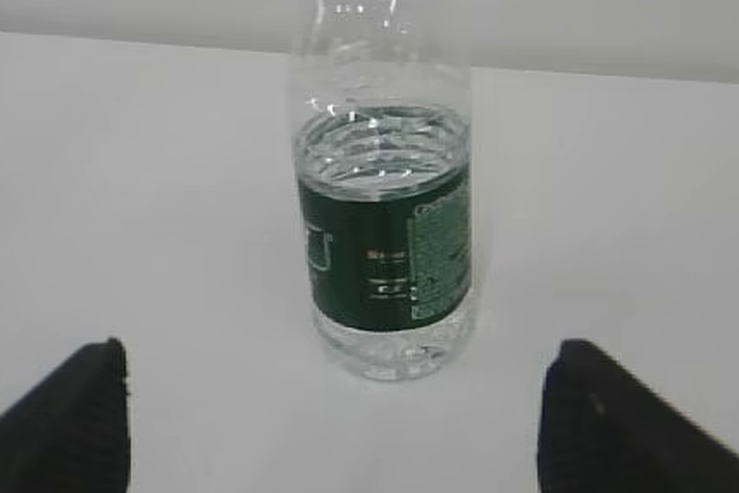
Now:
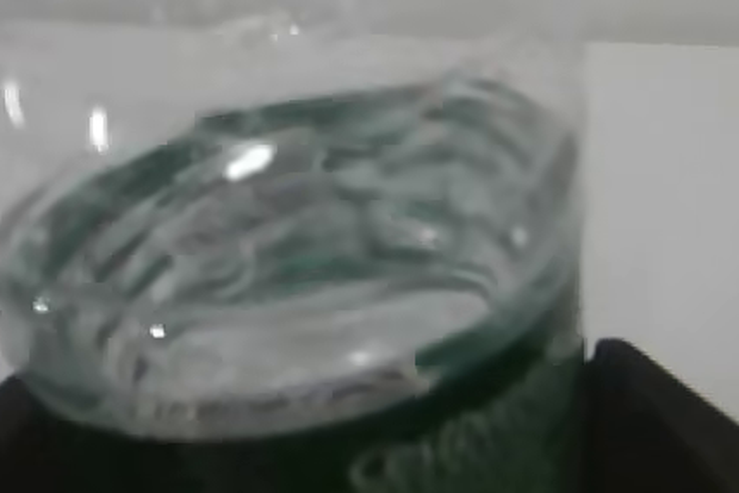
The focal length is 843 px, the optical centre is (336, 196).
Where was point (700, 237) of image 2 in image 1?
[524, 179]
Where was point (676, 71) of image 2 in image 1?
[520, 92]
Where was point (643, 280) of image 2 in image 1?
[496, 199]
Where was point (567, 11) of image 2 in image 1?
[459, 51]
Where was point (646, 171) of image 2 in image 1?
[501, 148]
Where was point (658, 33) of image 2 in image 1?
[513, 66]
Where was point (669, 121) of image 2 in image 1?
[514, 121]
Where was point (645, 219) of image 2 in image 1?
[499, 172]
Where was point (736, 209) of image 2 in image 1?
[542, 166]
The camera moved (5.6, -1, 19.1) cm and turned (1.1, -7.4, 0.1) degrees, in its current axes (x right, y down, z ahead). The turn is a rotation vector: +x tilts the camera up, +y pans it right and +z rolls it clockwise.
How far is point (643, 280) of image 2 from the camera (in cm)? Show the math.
Match in image 1: (496, 199)
Lens distortion: small
With the camera's turn undone = (496, 199) rotated by (-1.1, 7.4, -0.1) degrees = (612, 215)
Parallax in y = 215 - 280 = -65 px
Pixels from centre = 215 - 196 = 19 px
Depth = (focal length · move down - pixels from centre · move ahead) / parallax = (843 · (-1) - 19 · 19.1) / (-65) = (-843 - 362.9) / (-65) = -1205.9 / (-65) = 18.6 cm
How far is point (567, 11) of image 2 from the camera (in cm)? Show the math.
Match in image 1: (459, 51)
Lens distortion: small
With the camera's turn undone = (459, 51) rotated by (-1.1, 7.4, -0.1) degrees = (572, 64)
Parallax in y = 64 - 11 = 53 px
Pixels from centre = 64 - 196 = -132 px
Depth = (focal length · move down - pixels from centre · move ahead) / parallax = (843 · (-1) - (-132) · 19.1) / 53 = (-843 - (-2521.2)) / 53 = 1678.2 / 53 = 31.7 cm
